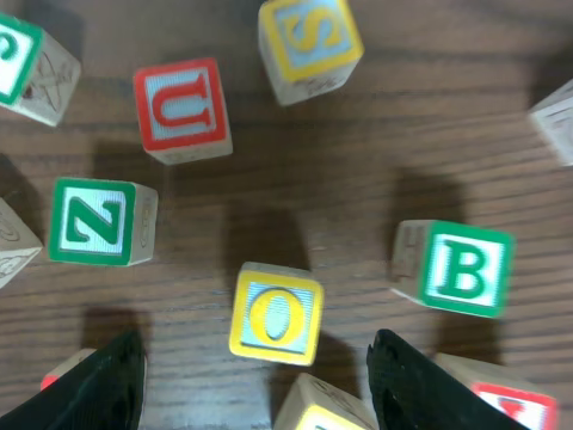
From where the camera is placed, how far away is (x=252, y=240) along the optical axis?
16.4 centimetres

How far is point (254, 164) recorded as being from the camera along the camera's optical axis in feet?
0.54

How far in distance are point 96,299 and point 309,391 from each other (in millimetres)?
95

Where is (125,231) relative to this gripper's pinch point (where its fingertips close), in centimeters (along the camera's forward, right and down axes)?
(3.6, -4.7, -2.8)

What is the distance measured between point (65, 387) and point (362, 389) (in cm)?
13.1

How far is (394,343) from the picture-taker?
8.4cm

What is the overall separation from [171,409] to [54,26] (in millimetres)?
172

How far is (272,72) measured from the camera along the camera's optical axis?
0.502 feet

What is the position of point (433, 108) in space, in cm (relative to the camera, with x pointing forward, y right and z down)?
(17.2, 6.3, -4.6)

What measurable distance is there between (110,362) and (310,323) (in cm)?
7.5

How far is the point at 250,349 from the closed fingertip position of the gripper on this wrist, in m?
0.04

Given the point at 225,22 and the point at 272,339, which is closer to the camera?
the point at 272,339

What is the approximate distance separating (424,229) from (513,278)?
2.35 inches

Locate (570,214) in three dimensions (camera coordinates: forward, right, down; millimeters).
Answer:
(175, 120, 0)

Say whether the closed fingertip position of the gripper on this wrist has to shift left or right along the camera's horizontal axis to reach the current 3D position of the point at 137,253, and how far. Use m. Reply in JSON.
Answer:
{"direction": "left", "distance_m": 0.046}

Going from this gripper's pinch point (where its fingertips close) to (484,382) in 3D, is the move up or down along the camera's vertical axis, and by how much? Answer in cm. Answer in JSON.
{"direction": "down", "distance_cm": 2.4}

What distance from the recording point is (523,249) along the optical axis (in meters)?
0.17

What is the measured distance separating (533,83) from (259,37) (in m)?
0.12

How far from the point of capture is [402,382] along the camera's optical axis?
0.237 ft

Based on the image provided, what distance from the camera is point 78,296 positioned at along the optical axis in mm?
157

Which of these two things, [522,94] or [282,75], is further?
[522,94]

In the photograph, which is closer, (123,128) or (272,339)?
(272,339)

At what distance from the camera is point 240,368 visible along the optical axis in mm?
162

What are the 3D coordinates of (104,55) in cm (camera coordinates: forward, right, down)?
(16.1, -7.9, -6.9)

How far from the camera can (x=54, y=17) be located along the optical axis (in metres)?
0.16
